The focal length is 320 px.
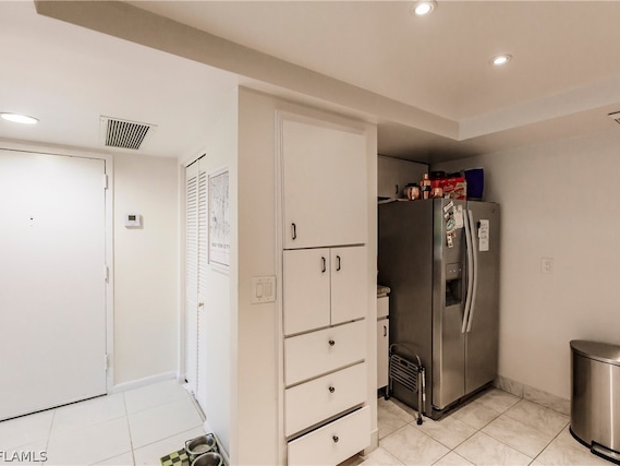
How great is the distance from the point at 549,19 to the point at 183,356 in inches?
136

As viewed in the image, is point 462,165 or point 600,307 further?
point 462,165

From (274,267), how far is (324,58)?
1097 millimetres

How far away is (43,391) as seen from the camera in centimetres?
256

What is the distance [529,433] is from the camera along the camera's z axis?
219 cm

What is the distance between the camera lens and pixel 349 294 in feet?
6.49

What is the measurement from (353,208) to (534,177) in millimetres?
1764

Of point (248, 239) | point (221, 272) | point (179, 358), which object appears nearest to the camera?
point (248, 239)

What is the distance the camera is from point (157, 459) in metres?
2.03

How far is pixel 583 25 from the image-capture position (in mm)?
1302

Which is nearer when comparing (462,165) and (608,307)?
(608,307)

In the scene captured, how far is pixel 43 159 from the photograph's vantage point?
2.54m

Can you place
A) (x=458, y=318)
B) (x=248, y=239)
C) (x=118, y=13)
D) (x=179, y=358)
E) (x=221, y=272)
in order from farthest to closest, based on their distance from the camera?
(x=179, y=358)
(x=458, y=318)
(x=221, y=272)
(x=248, y=239)
(x=118, y=13)

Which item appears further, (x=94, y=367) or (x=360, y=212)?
(x=94, y=367)

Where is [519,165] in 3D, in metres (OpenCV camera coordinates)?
(1.82, -0.59, 2.70)

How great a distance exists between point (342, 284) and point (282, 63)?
1.26 metres

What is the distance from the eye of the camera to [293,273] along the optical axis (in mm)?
1744

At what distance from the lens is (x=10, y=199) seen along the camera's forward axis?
2.44 meters

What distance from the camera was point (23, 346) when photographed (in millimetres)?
2490

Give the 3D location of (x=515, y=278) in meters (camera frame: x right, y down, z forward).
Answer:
(1.82, 0.40, 2.73)

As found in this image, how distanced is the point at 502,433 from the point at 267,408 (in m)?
1.74

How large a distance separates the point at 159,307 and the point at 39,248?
3.37 ft

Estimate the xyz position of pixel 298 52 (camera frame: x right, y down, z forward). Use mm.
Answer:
(-56, -868, 1526)
